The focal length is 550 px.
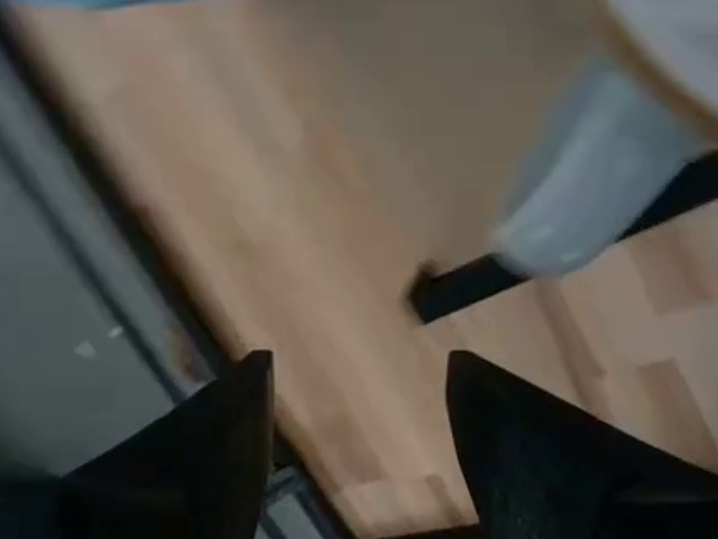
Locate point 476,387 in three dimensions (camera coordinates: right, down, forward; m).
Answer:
(0.019, 0.019, 0.091)

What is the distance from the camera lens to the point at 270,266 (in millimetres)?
390

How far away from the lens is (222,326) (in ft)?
1.385

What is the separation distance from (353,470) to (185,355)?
0.163 meters

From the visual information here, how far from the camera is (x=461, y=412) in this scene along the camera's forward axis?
0.098m

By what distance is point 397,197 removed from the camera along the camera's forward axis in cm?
34.5

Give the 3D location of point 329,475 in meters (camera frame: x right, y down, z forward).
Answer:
(-0.025, 0.169, 0.445)

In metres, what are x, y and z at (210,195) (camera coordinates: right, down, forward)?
(-0.105, -0.052, 0.381)

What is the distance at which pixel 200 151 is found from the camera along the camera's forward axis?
369 millimetres

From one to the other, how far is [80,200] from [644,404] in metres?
0.415

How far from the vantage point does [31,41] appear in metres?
0.369

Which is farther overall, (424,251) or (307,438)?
(307,438)

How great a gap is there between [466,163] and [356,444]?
231mm

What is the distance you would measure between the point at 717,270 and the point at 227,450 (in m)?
0.323

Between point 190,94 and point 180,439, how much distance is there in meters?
0.331

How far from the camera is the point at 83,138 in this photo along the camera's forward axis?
1.282 feet

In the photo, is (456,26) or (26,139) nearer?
(456,26)

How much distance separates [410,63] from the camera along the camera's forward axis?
31.2 centimetres

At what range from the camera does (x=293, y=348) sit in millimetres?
410

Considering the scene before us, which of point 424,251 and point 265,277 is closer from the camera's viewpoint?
point 424,251

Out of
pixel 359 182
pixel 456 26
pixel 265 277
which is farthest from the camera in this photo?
pixel 265 277

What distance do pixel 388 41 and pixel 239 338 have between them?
0.785ft

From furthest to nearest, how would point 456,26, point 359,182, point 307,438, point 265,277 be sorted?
point 307,438 > point 265,277 > point 359,182 > point 456,26
